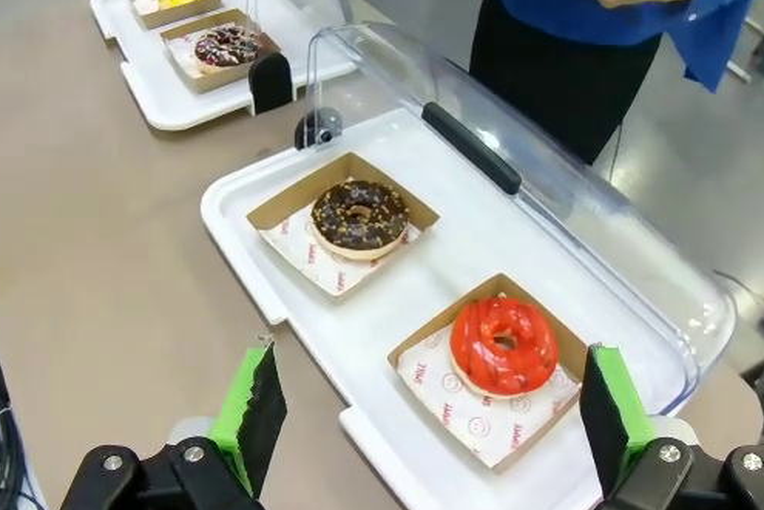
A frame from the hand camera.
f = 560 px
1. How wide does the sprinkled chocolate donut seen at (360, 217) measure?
about 3.7 in
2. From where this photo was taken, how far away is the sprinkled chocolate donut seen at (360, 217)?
about 21.3 in
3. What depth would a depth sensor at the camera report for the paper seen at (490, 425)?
about 17.0 in
